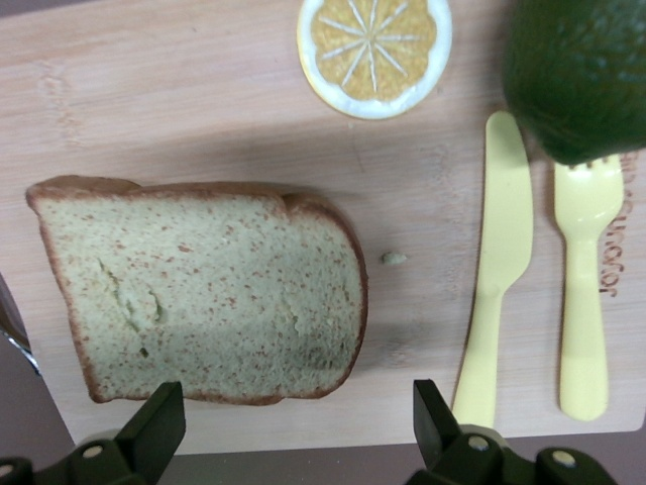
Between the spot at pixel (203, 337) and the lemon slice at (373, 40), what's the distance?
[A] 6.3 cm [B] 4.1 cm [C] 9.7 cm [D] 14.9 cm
D
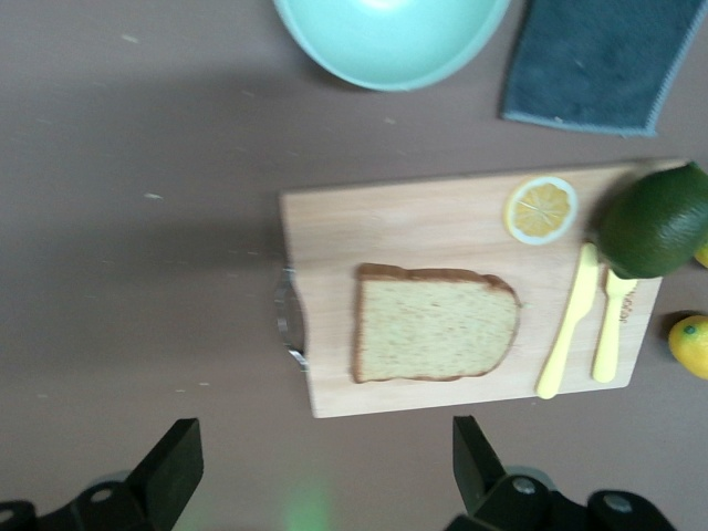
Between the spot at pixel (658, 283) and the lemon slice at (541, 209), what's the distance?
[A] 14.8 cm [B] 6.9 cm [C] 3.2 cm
A
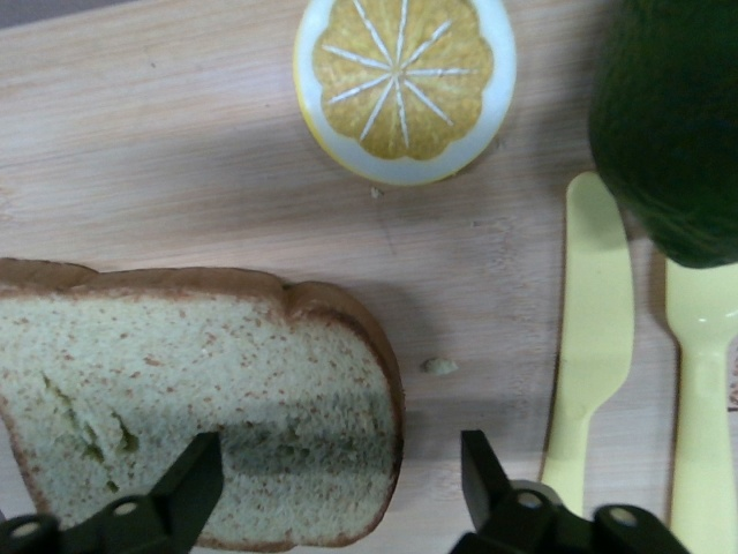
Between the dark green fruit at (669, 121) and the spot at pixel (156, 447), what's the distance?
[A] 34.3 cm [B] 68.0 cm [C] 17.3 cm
C
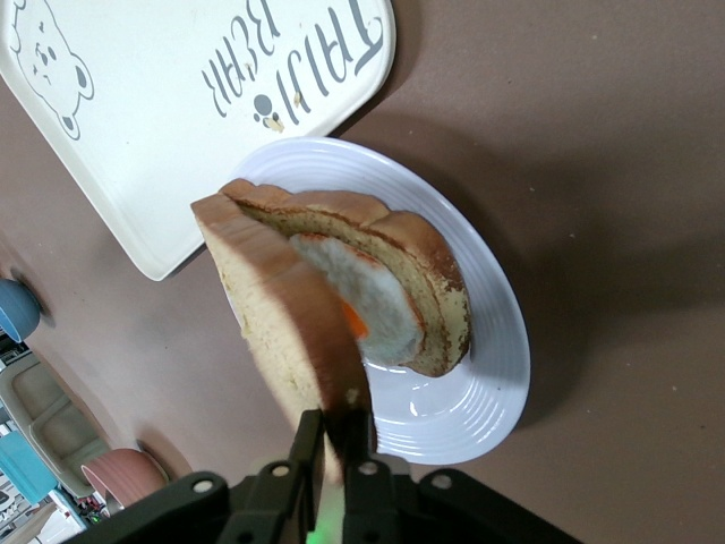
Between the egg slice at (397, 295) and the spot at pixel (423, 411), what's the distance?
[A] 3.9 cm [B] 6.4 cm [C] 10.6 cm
C
